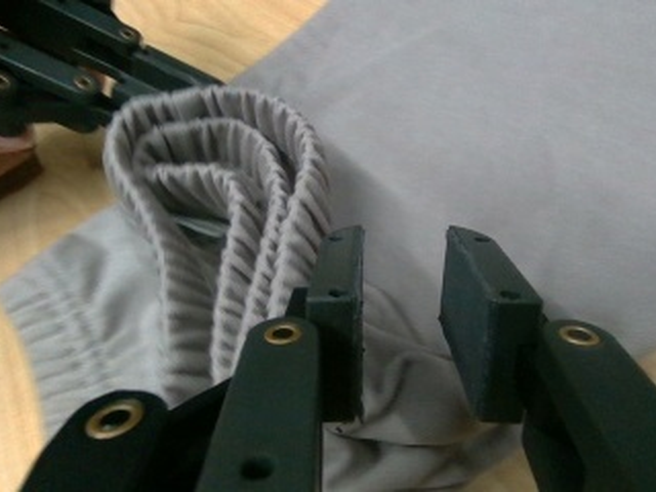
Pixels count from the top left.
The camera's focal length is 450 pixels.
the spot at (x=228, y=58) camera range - 252 millimetres
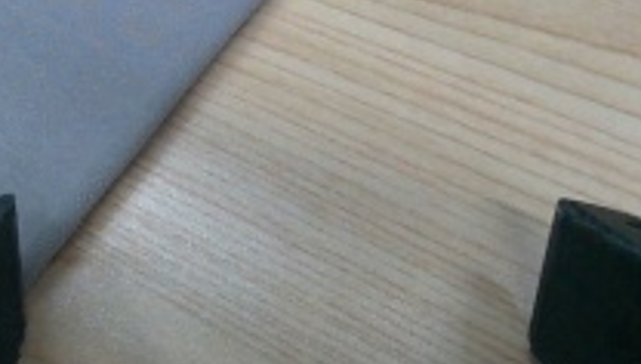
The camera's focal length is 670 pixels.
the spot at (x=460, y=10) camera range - 142 millimetres
